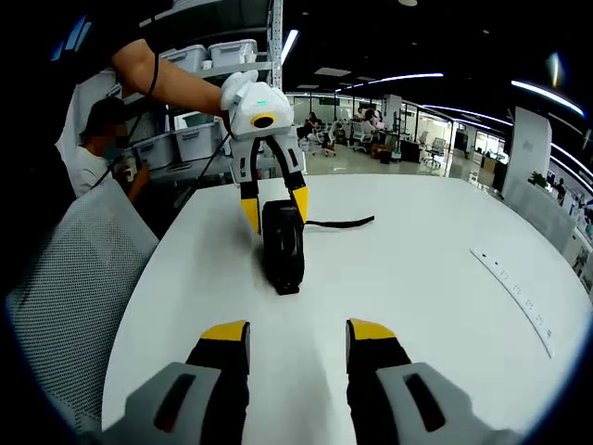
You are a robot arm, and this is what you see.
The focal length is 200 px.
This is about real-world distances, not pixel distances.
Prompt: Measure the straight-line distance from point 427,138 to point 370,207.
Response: 6.06 meters.

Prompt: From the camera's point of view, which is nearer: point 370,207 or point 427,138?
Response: Point 370,207.

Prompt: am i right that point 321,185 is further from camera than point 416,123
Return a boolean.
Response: False

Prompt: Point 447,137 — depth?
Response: 4.23 meters.

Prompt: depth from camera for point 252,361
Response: 0.15 meters.

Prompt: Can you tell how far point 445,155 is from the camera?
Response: 4.27 meters.

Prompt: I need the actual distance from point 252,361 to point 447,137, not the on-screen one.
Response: 6.78 meters.

